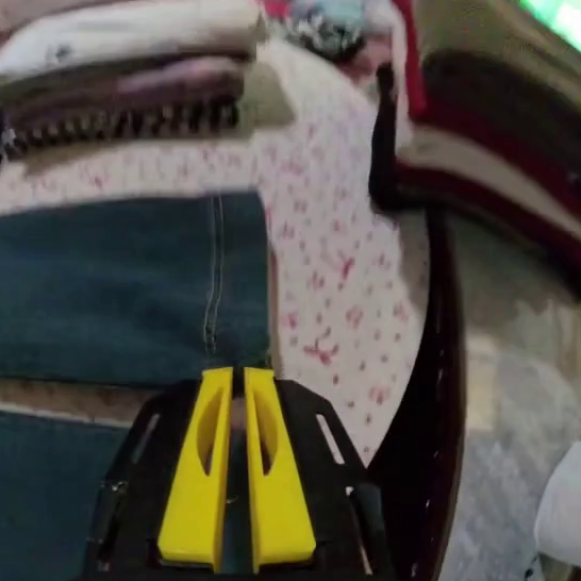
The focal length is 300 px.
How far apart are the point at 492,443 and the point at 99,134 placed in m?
0.604

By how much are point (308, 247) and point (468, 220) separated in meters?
0.201

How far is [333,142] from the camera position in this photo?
0.415m

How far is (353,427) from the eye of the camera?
242mm

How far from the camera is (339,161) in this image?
0.395 meters

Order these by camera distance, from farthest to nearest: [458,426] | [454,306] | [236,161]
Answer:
[236,161] > [454,306] > [458,426]

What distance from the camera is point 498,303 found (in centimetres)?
28.9

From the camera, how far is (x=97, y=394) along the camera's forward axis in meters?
0.212

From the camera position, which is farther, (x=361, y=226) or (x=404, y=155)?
(x=361, y=226)

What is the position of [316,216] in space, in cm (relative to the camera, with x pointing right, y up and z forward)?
(3.0, 8.3, 34.1)

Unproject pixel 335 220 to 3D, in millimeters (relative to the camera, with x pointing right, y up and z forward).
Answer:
(52, 79, 343)

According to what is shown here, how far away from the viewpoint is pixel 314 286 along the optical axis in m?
0.298

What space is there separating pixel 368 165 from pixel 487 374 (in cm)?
29.5

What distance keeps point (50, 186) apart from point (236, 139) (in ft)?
0.859

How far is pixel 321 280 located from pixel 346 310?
3.8 centimetres

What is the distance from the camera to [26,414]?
18.2 cm

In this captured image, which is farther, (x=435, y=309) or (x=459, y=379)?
(x=435, y=309)

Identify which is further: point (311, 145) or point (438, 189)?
point (311, 145)

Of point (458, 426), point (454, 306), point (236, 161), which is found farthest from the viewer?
point (236, 161)

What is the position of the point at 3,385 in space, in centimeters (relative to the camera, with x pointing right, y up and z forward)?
(-28.6, -7.6, 19.7)

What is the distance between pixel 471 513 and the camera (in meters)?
0.192

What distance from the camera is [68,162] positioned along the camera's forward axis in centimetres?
34.8

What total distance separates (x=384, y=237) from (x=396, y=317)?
97 millimetres
